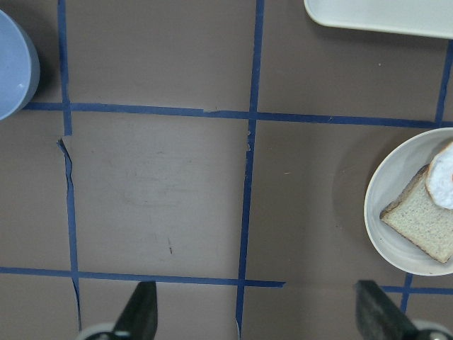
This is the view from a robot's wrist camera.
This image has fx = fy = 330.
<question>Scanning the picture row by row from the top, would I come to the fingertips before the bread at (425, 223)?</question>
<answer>no</answer>
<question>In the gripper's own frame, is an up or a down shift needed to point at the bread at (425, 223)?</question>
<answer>down</answer>
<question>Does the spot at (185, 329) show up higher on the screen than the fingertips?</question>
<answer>no</answer>
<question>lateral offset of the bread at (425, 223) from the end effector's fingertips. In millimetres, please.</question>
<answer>right: 245mm</answer>
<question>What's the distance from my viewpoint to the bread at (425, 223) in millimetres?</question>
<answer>432mm</answer>
